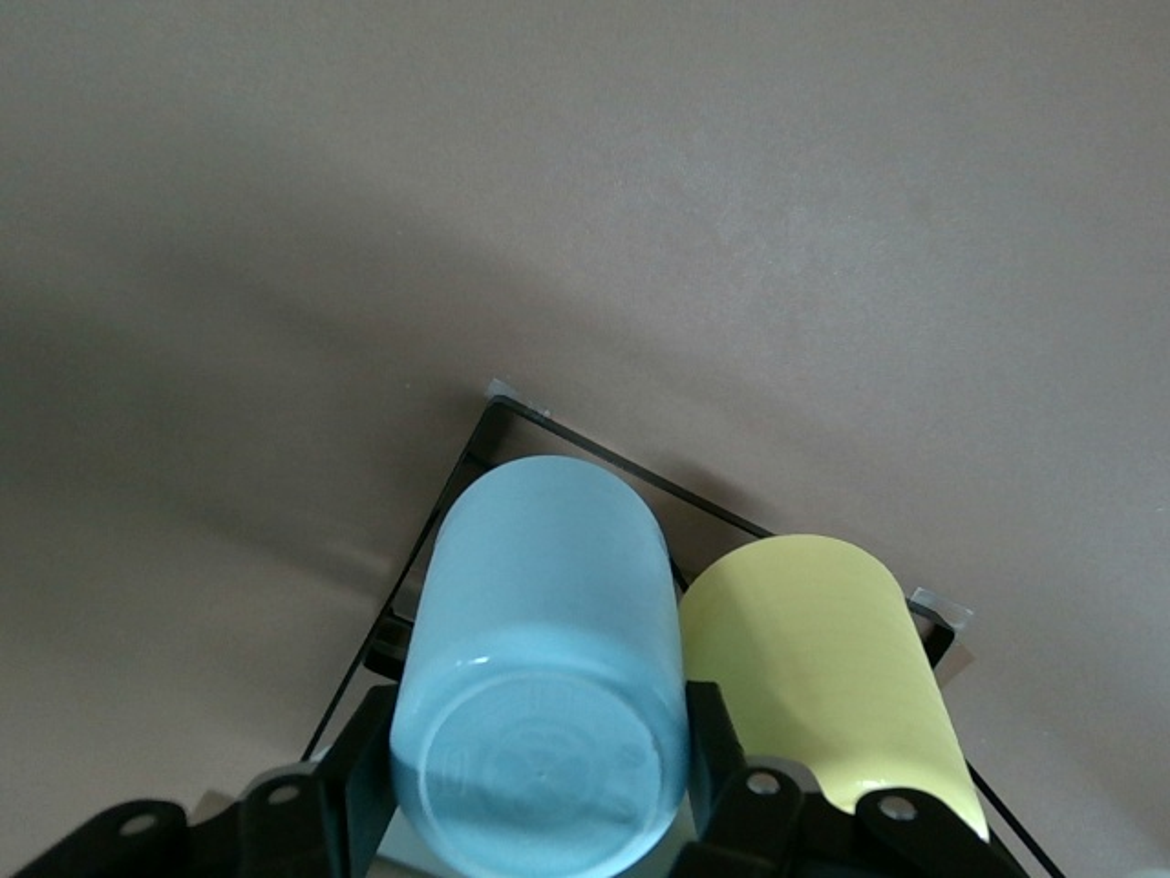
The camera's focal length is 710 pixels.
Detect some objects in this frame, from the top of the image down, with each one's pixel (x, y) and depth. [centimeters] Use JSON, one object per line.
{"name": "black metal rack", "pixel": [697, 529], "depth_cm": 30.5}
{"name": "yellow cup", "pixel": [814, 650], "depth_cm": 19.1}

